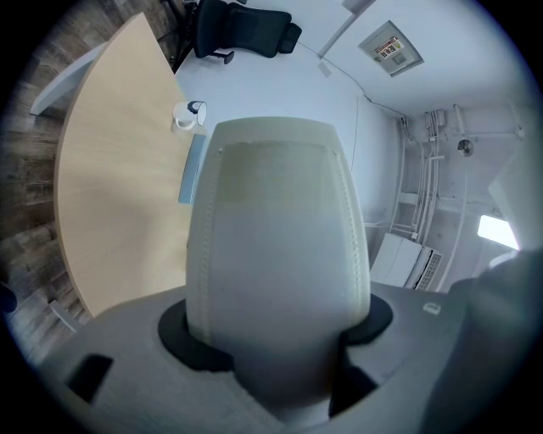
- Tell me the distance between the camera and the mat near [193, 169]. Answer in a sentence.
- The depth of the mat near [193, 169] is 48.2 centimeters.
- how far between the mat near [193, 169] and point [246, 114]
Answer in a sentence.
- The distance from the mat near [193, 169] to point [246, 114] is 86.9 centimeters.
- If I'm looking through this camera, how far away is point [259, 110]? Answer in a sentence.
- The estimated depth of point [259, 110] from the camera is 98.7 centimeters.
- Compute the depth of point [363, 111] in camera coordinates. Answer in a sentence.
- In camera coordinates, point [363, 111] has a depth of 120.9 centimeters.
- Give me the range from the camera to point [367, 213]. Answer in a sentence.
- The camera depth at point [367, 213] is 148.2 centimeters.
